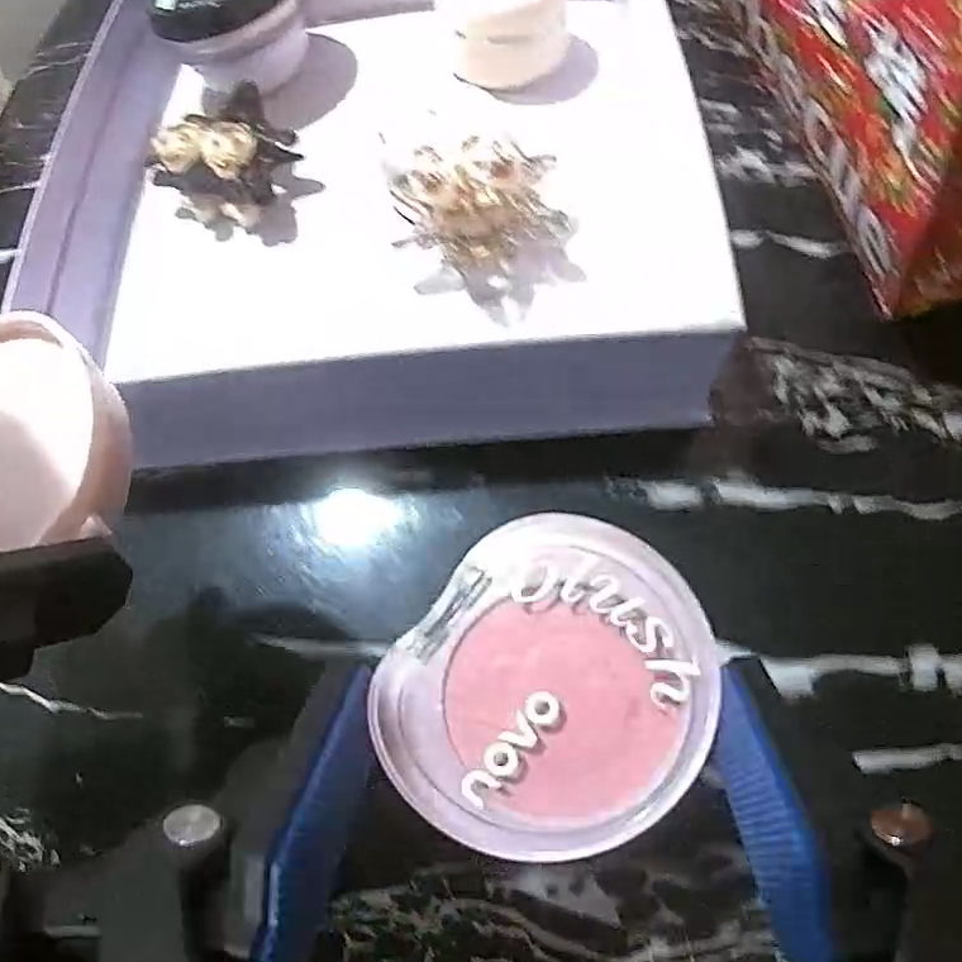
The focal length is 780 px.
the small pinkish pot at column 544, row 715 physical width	49 mm
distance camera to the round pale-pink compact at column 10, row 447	121 mm
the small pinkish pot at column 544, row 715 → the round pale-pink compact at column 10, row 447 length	108 mm
